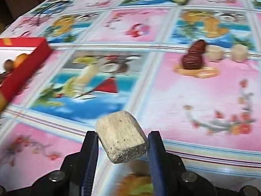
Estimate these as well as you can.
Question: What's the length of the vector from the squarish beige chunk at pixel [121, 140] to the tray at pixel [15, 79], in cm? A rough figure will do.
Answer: Approximately 23 cm.

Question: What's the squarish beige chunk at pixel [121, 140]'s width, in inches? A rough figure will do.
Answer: 1 in

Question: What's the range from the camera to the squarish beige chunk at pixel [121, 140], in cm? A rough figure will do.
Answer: I'd estimate 11 cm.

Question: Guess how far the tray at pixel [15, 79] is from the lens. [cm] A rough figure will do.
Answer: About 27 cm from the camera.

